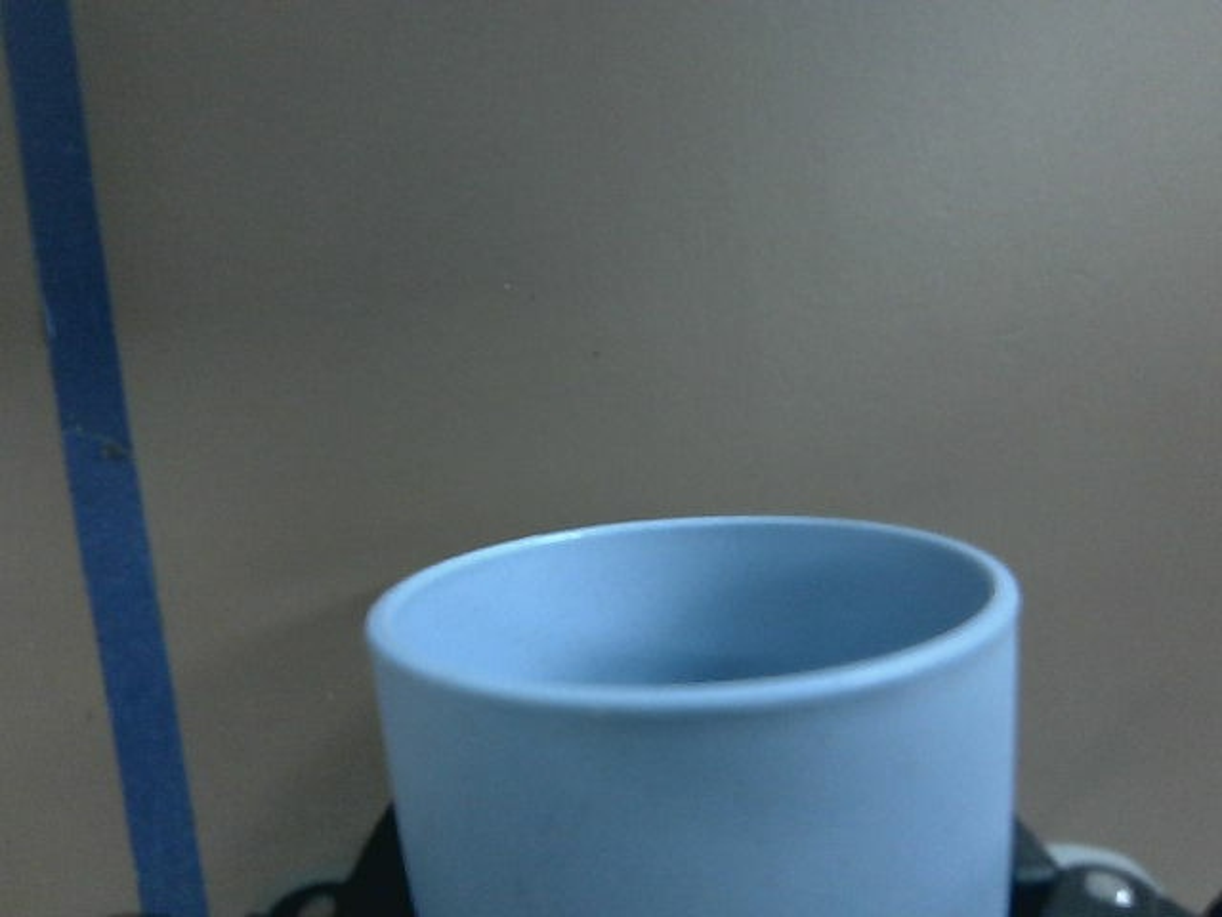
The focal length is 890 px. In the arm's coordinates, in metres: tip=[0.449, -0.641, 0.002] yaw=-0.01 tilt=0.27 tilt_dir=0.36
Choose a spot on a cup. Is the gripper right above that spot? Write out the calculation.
Cup: pixel (718, 715)
Going straight down, the gripper lands at: (670, 769)
Gap right in the image ≈ -0.016 m (measured in the arm's xy plane; from this camera angle, the point appears right of the landing spot)
Gap up in the image ≈ 0.032 m
Image right, in the arm's axes = (cos(yaw), sin(yaw)) = (cos(-0.01), sin(-0.01)) = (1.000, -0.010)
Image up, in the arm's axes = (-sin(yaw), cos(yaw)) = (0.010, 1.000)
Move = gap right × image right + gap up × image up = -0.016 × (1.000, -0.010) + 0.032 × (0.010, 1.000) = (-0.016, 0.032) m
Target = tip + move = (0.449, -0.641) + (-0.016, 0.032) = (0.433, -0.609) m
Distance to move = √((-0.016)² + 0.032²) = 0.036 m
Lined up (within 0.02 m)? 0.036 ≥ 0.02, so no
